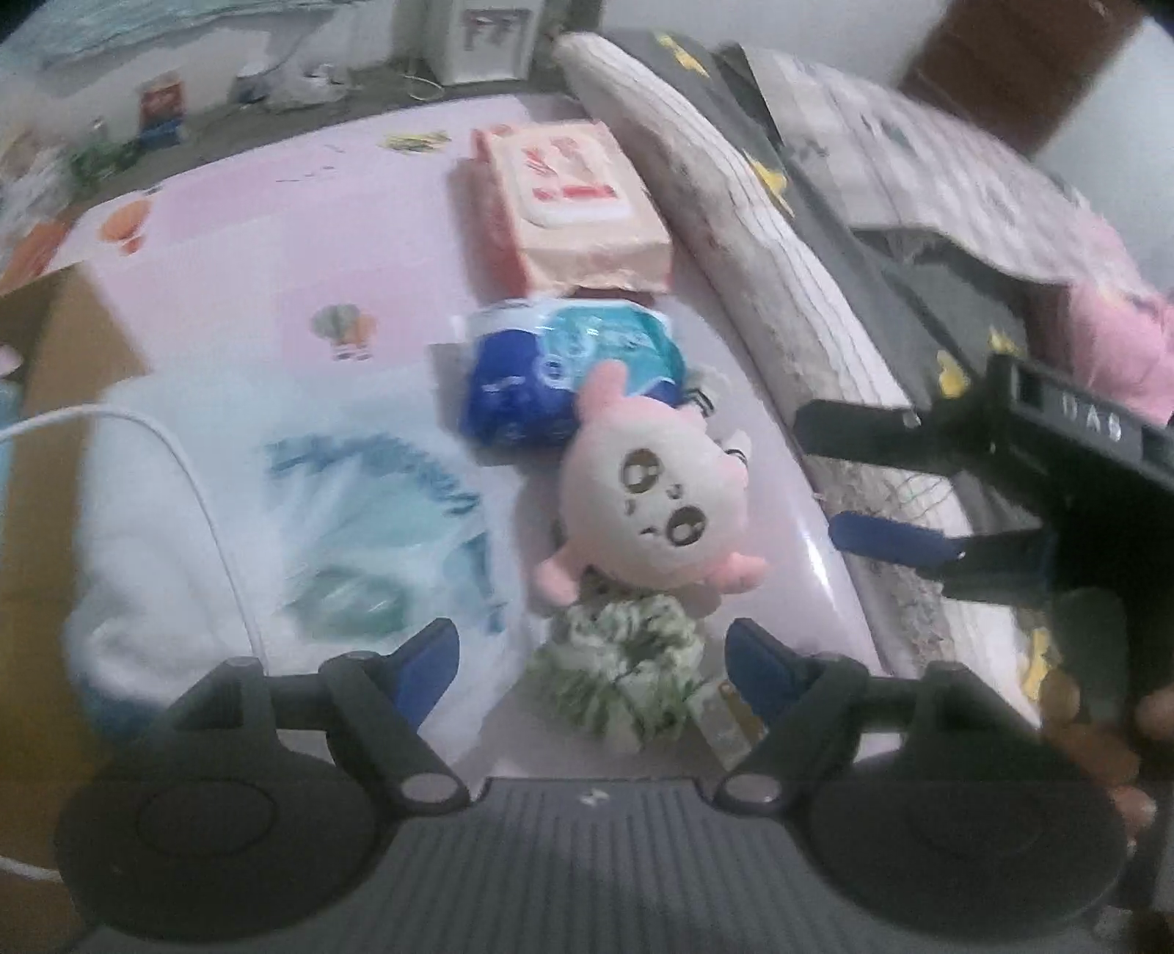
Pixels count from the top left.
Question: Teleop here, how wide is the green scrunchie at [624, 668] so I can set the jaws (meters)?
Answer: 0.081 m.

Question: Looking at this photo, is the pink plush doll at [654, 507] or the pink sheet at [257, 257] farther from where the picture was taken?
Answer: The pink sheet.

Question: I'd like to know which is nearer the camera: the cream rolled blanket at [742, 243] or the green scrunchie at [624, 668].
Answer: The green scrunchie.

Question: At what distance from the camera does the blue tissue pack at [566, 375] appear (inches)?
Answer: 11.1 in.

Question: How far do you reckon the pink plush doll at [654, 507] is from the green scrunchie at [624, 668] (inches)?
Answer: 3.0 in.

